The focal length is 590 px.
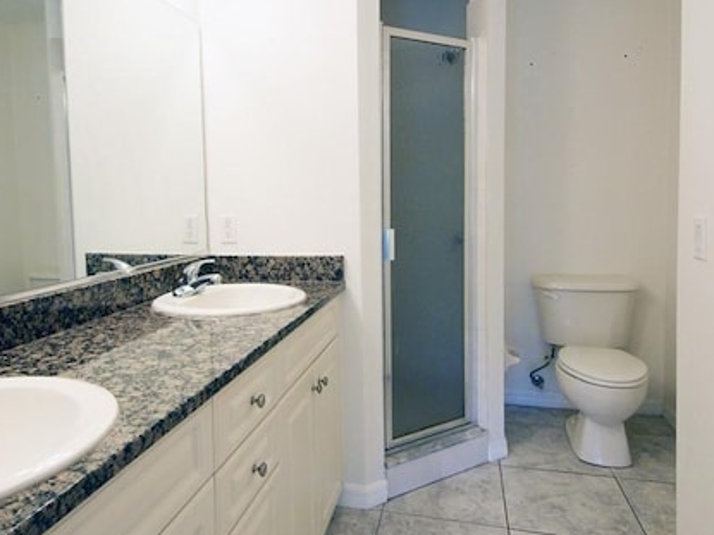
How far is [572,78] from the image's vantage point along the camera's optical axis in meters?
3.24

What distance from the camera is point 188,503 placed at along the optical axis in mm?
912

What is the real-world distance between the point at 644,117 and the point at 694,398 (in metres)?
2.10

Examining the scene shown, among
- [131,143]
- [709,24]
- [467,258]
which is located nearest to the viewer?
[709,24]

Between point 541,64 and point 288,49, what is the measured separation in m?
1.67

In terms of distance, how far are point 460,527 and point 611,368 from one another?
1010mm

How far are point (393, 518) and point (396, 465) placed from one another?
0.24m

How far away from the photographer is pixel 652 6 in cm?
315

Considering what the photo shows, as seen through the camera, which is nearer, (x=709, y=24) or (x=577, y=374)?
(x=709, y=24)

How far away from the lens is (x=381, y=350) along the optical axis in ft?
7.37

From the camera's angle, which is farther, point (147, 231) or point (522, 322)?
point (522, 322)

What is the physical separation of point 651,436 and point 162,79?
8.95ft

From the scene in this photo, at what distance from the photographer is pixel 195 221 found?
7.28ft

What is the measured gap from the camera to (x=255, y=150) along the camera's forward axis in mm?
2234

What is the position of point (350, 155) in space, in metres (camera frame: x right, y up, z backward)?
(-0.03, 0.39, -2.15)

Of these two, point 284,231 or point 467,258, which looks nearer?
point 284,231

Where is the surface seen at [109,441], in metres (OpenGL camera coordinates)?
(-0.31, -0.22, -0.72)

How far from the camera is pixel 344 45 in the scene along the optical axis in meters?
2.13

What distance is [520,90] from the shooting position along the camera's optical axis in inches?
130

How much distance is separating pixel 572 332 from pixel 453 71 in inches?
55.2

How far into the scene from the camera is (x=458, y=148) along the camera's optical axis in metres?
2.62

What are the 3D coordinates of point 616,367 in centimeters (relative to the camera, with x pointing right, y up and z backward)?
(113, -44, -259)

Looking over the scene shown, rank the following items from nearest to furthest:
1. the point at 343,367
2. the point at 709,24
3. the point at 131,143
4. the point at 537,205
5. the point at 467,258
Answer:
the point at 709,24, the point at 131,143, the point at 343,367, the point at 467,258, the point at 537,205
